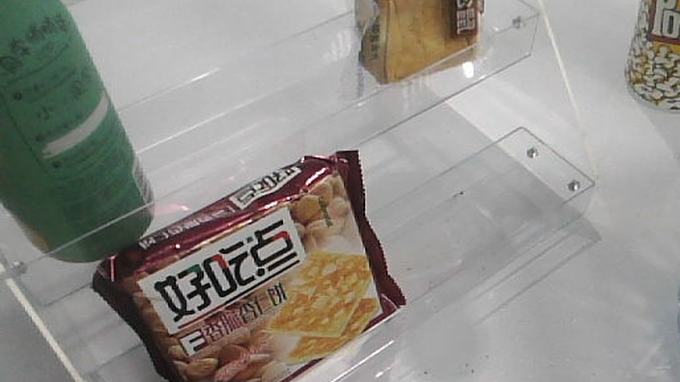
width of the red snack packet @ <257, 286>, in cm?
=> Approximately 13.6 cm
